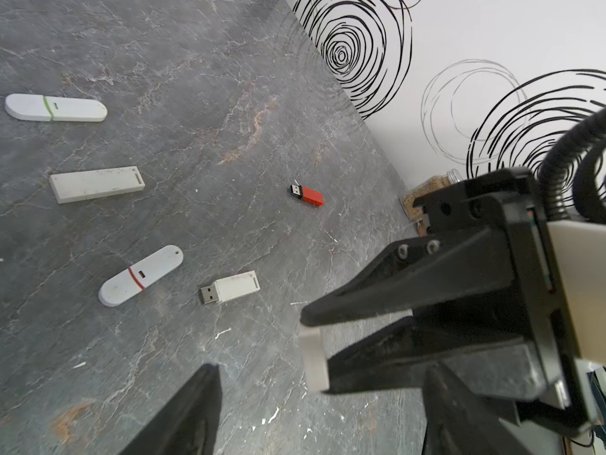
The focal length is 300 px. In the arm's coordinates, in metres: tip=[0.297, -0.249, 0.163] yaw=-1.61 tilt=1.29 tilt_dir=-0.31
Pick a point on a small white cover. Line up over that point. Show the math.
Small white cover: at (315, 360)
Going straight down, the gripper lands at: (304, 380)
Gap right in the picture ≈ 0.003 m
Gap up in the picture ≈ 0.006 m
Picture right, in the arm's axes = (cos(yaw), sin(yaw)) = (cos(-1.61), sin(-1.61)) = (-0.039, -0.999)
Picture up, in the arm's axes = (-sin(yaw), cos(yaw)) = (0.999, -0.039)
Move = gap right × picture right + gap up × picture up = 0.003 × (-0.039, -0.999) + 0.006 × (0.999, -0.039) = (0.006, -0.003) m
Target = tip + move = (0.297, -0.249) + (0.006, -0.003) = (0.303, -0.252) m
Distance to move = √(0.006² + (-0.003)²) = 0.007 m
Lined up before moving (within 0.02 m)? 0.007 < 0.02, so yes
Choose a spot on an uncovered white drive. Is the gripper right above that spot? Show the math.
Uncovered white drive: at (228, 288)
Going straight down, the gripper lands at: (304, 380)
Gap right in the picture ≈ 0.033 m, after correcting for the viewing angle (in raw pixels, the point is left of the landing spot)
Gap up in the picture ≈ 0.092 m
Picture right, in the arm's axes = (cos(yaw), sin(yaw)) = (cos(-1.61), sin(-1.61)) = (-0.039, -0.999)
Picture up, in the arm's axes = (-sin(yaw), cos(yaw)) = (0.999, -0.039)
Move = gap right × picture right + gap up × picture up = 0.033 × (-0.039, -0.999) + 0.092 × (0.999, -0.039) = (0.091, -0.037) m
Target = tip + move = (0.297, -0.249) + (0.091, -0.037) = (0.388, -0.286) m
Distance to move = √(0.091² + (-0.037)²) = 0.098 m
Lined up (within 0.02 m)? 0.098 ≥ 0.02, so no
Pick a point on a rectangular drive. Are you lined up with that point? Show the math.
Rectangular drive: at (98, 184)
Going straight down, the gripper lands at: (304, 380)
Gap right in the picture ≈ -0.082 m
Gap up in the picture ≈ 0.130 m
Picture right, in the arm's axes = (cos(yaw), sin(yaw)) = (cos(-1.61), sin(-1.61)) = (-0.039, -0.999)
Picture up, in the arm's axes = (-sin(yaw), cos(yaw)) = (0.999, -0.039)
Move = gap right × picture right + gap up × picture up = -0.082 × (-0.039, -0.999) + 0.130 × (0.999, -0.039) = (0.133, 0.077) m
Target = tip + move = (0.297, -0.249) + (0.133, 0.077) = (0.430, -0.172) m
Distance to move = √(0.133² + 0.077²) = 0.154 m
Lined up (within 0.02 m)? 0.154 ≥ 0.02, so no
